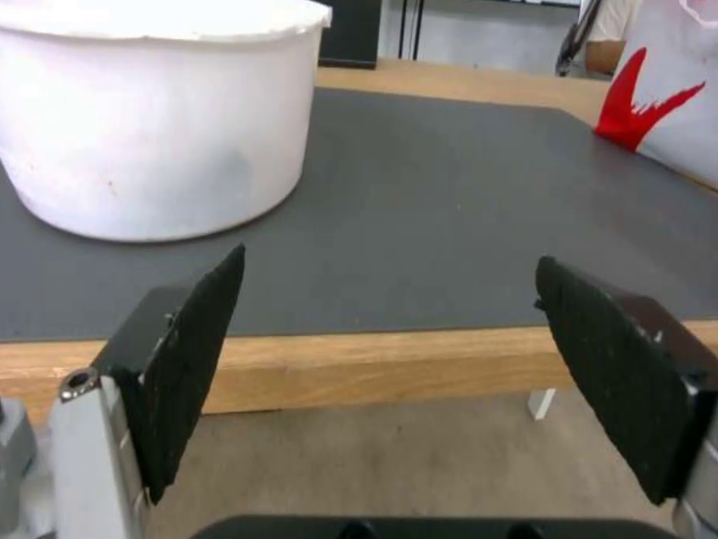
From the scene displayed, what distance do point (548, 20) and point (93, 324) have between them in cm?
353.7

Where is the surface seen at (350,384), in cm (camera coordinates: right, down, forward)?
(-0.4, 4.3, 19.4)

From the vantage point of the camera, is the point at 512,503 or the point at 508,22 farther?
the point at 508,22

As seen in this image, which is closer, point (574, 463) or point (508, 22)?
point (574, 463)

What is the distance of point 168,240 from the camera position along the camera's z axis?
0.728 feet

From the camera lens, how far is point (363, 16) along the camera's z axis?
0.615m

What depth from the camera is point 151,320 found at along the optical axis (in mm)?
88

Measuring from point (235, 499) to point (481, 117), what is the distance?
856 mm

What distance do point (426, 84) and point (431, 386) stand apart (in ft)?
1.645

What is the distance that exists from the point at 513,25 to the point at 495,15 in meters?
0.169

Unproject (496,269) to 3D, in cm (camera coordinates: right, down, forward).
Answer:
(8.8, 0.0, 24.8)

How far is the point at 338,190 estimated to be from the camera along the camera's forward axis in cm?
30.0

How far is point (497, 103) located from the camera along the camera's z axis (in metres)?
0.577

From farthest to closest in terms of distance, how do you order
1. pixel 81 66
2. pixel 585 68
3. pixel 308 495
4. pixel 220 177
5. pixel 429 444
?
pixel 585 68 > pixel 429 444 > pixel 308 495 > pixel 220 177 > pixel 81 66

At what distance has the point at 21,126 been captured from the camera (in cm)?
18.4

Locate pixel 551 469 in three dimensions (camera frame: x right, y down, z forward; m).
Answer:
(0.538, 0.420, 1.067)

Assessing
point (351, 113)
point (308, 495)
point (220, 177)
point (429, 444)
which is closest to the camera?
point (220, 177)

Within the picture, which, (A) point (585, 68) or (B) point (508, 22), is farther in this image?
(B) point (508, 22)

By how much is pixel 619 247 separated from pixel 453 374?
0.584 feet

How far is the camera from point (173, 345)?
86 mm

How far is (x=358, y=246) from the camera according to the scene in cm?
24.9

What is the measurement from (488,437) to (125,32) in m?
1.164

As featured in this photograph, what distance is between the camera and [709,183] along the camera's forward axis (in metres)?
0.392
